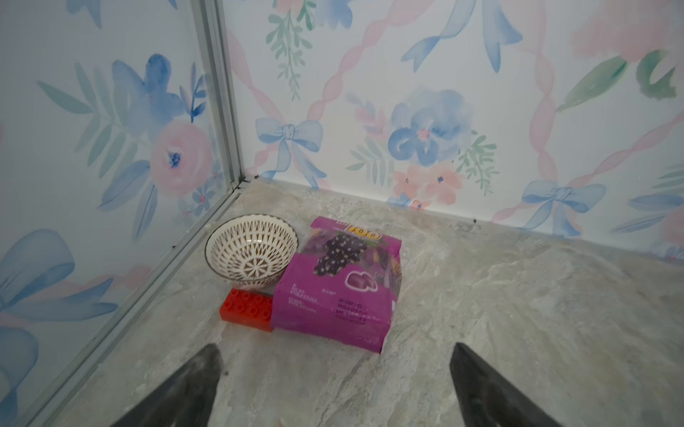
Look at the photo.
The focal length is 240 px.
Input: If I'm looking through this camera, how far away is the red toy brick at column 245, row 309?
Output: About 285 mm.
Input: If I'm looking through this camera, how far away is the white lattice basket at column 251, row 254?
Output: About 346 mm.
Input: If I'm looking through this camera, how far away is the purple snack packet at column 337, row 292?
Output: About 260 mm.
